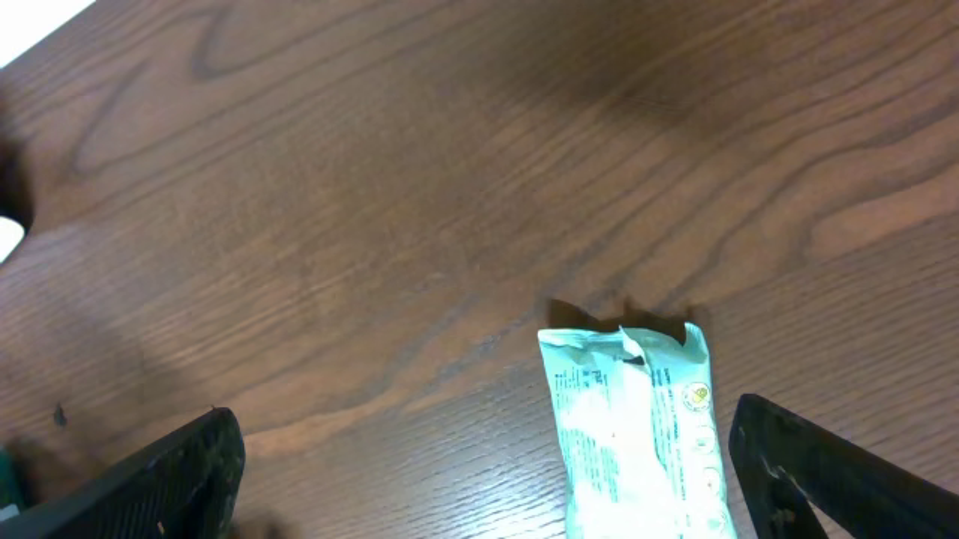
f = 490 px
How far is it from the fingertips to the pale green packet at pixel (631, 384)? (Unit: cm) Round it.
About 14 centimetres.

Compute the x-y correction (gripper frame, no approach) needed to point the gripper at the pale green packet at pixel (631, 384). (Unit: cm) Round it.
Right by 7 centimetres; down by 7 centimetres.

